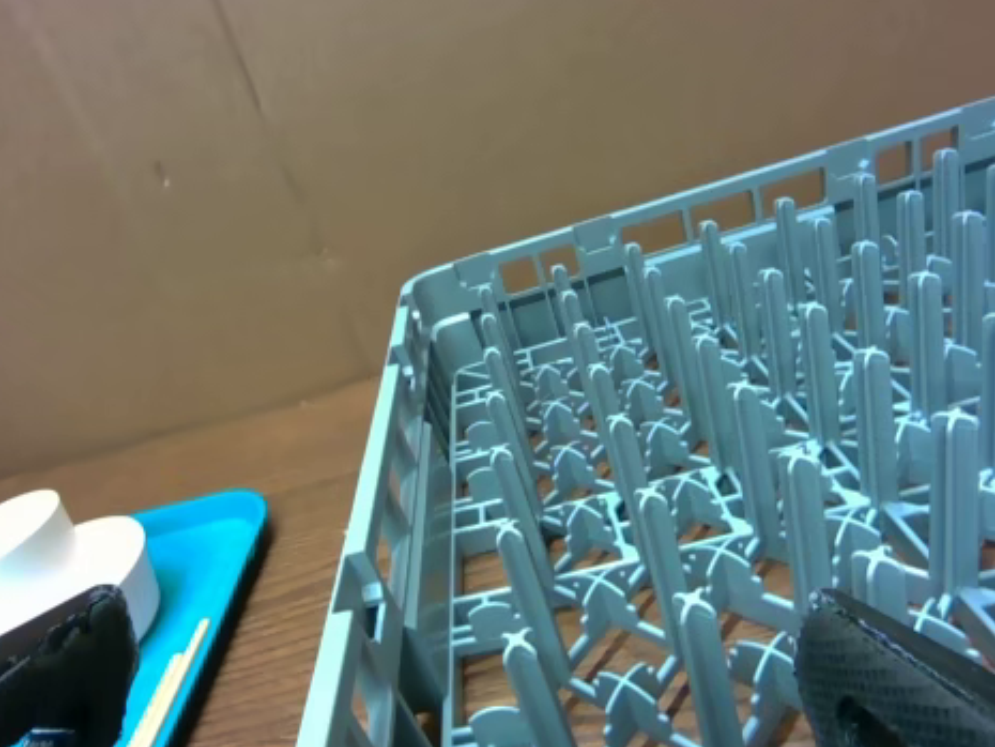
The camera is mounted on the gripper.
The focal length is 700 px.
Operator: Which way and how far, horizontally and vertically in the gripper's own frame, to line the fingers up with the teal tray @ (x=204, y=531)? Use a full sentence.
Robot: The in-plane displacement from the gripper axis to the teal tray @ (x=204, y=531) amounts to 18.5 cm left and 23.7 cm down.
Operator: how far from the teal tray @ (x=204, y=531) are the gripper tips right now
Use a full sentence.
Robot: The gap from the gripper tips to the teal tray @ (x=204, y=531) is around 44.3 cm.
